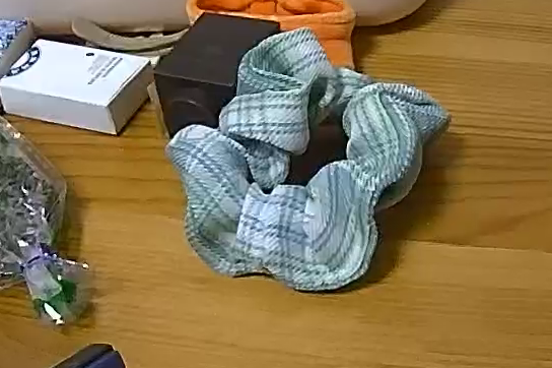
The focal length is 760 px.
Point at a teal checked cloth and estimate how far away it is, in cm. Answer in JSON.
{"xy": [313, 236], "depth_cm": 21.5}
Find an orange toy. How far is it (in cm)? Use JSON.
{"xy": [295, 6], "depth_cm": 28.7}
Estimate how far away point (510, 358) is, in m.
0.206
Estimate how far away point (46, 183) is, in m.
0.238
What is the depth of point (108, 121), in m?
0.273
